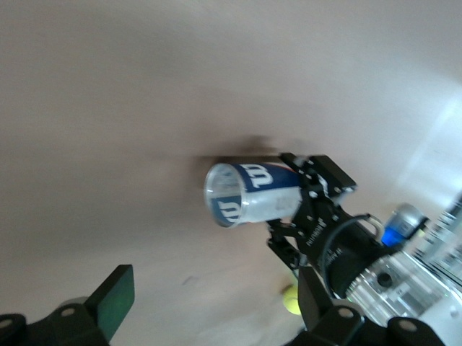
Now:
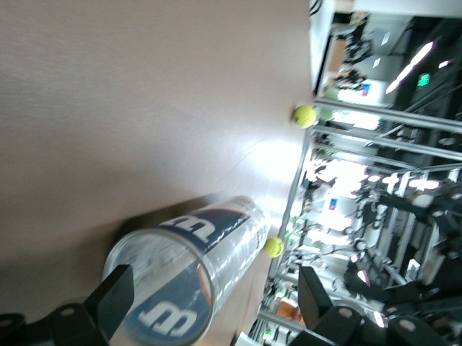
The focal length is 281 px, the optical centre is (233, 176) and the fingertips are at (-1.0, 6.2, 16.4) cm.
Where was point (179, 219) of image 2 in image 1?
[253, 166]
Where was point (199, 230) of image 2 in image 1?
[257, 179]
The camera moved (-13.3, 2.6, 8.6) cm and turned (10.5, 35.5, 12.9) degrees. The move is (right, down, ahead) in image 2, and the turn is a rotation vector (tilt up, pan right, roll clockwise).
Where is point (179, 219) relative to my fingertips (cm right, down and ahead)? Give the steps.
Match in image 1: (253, 166)
Lens distortion: small
Without the rotation = (253, 166) rotated by (-10.5, -35.5, -12.9) degrees = (65, 240)
Disparity in x = 65 - 179 = -114 px
Pixels from centre = 65 - 233 = -168 px
Depth = (focal length * move right - pixels from centre * move ahead) / disparity = (281 * (-13.3) - (-168) * 8.6) / (-114) = (-3737.3 - (-1444.8)) / (-114) = -2292.5 / (-114) = 20.1 cm
Right of the camera = (x - centre x) * depth / focal length = (179 - 233) * 20.1 / 281 = -3.9 cm
Down from the camera = (y - centre y) * depth / focal length = (219 - 176) * 20.1 / 281 = 3.1 cm
Offset = (right, down, depth) - fingertips = (-3.9, 3.1, 20.1) - (-1.0, 6.2, 16.4) = (-2.9, -3.1, 3.7) cm
Between the fingers? no
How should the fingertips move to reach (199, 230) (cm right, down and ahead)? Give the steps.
Match in image 1: (257, 179)
Lens distortion: small
Without the rotation = (257, 179) rotated by (-10.5, -35.5, -12.9) degrees = (73, 253)
Disparity in x = 73 - 199 = -126 px
Pixels from centre = 73 - 233 = -160 px
Depth = (focal length * move right - pixels from centre * move ahead) / disparity = (281 * (-13.3) - (-160) * 8.6) / (-126) = (-3737.3 - (-1376)) / (-126) = -2361.3 / (-126) = 18.7 cm
Right of the camera = (x - centre x) * depth / focal length = (199 - 233) * 18.7 / 281 = -2.3 cm
Down from the camera = (y - centre y) * depth / focal length = (230 - 176) * 18.7 / 281 = 3.6 cm
Offset = (right, down, depth) - fingertips = (-2.3, 3.6, 18.7) - (-1.0, 6.2, 16.4) = (-1.3, -2.6, 2.3) cm
Between the fingers? no
